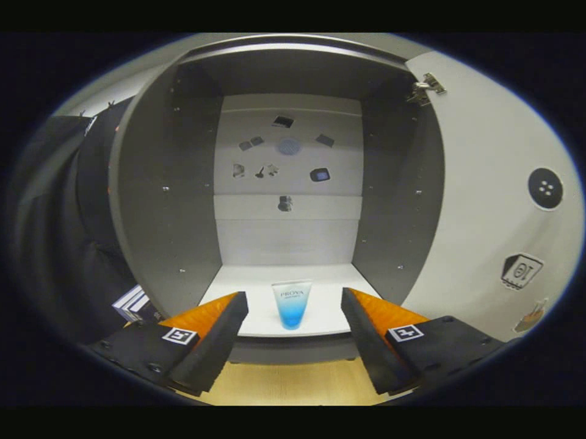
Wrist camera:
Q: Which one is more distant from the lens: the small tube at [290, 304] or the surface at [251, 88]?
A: The surface at [251, 88].
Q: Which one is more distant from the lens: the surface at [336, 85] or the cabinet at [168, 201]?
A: The surface at [336, 85].
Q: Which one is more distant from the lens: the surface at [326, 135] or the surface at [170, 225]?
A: The surface at [326, 135].
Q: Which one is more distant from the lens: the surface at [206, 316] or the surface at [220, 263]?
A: The surface at [220, 263].
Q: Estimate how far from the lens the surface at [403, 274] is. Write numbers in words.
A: Thirty centimetres.
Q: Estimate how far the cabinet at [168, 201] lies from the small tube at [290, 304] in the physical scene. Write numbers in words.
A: Twenty-seven centimetres.
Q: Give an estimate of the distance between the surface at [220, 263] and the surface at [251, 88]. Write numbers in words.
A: Fifty-five centimetres.
